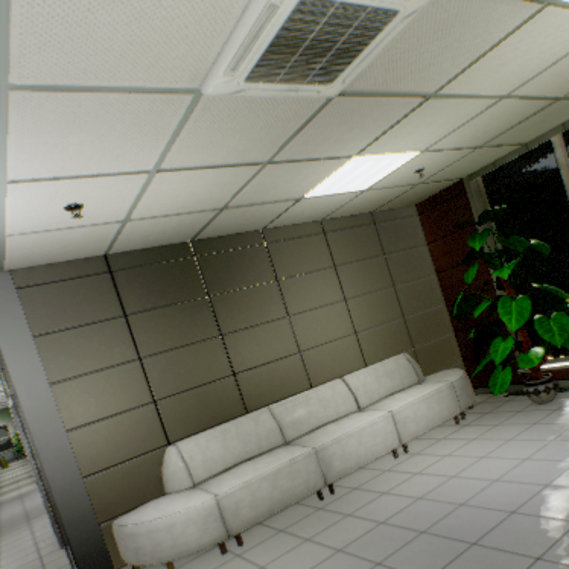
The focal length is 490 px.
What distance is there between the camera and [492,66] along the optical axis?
3.92 meters

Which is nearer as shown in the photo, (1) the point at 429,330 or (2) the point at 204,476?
(2) the point at 204,476

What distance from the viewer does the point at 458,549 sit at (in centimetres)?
314

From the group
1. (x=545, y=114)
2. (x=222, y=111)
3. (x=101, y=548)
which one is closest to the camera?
(x=222, y=111)

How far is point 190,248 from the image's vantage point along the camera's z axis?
6036 mm

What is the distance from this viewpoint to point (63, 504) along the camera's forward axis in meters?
4.58

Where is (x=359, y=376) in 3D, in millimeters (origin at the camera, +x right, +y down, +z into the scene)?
(1050, 1301, 6580)

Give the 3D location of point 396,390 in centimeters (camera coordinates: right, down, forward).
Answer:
(159, 152, 668)

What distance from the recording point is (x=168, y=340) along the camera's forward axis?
5.58 meters

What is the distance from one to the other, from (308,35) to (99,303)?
3.66m

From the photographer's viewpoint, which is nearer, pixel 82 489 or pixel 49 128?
pixel 49 128

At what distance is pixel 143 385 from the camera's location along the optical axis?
5306 mm

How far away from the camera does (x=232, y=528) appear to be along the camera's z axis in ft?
14.6

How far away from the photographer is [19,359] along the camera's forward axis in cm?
479

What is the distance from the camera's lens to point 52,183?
3.54 metres

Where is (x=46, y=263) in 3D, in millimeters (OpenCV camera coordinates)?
(-2418, -162, 5203)

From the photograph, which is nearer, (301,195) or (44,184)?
(44,184)

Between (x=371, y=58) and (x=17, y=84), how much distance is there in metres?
1.93

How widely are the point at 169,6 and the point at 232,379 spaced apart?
4204 millimetres

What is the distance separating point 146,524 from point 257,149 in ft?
11.5

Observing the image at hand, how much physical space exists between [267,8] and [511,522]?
11.7ft

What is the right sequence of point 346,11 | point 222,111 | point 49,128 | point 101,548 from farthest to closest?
point 101,548, point 222,111, point 49,128, point 346,11

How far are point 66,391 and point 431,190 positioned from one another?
5.69m
